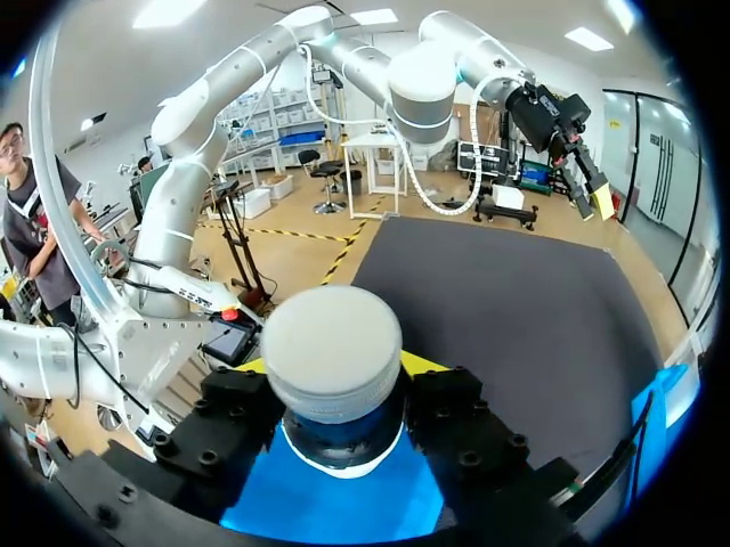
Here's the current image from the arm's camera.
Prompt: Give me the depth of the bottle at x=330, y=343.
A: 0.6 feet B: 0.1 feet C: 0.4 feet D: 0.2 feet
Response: D

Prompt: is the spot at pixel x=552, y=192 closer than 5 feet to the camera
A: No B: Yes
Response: A

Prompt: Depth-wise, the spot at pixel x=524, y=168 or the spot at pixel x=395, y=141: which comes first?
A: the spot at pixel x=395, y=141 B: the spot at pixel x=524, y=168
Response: A

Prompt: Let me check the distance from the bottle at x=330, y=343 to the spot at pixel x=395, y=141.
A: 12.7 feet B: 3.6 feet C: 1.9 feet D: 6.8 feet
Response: D

